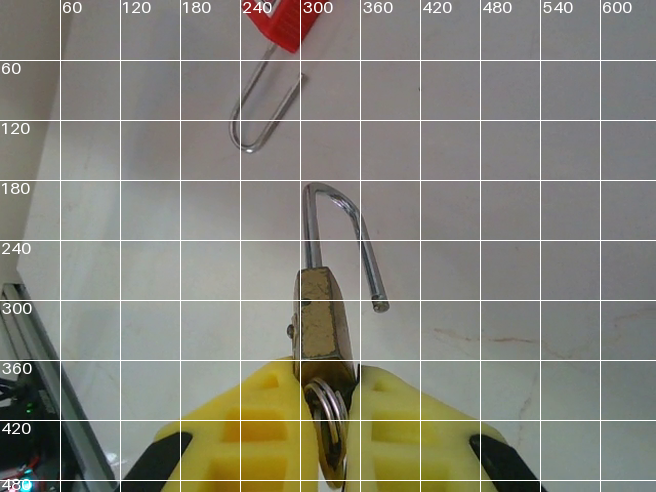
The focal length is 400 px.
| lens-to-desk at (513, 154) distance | 13.3 centimeters |
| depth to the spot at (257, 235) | 21.8 centimeters |
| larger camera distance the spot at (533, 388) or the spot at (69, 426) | the spot at (69, 426) |
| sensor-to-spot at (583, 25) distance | 12.3 centimeters |
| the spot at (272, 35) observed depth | 20.1 centimeters |
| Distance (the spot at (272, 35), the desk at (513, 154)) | 13.5 centimeters |
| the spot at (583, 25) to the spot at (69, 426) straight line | 46.6 centimeters |
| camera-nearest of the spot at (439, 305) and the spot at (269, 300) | the spot at (439, 305) |
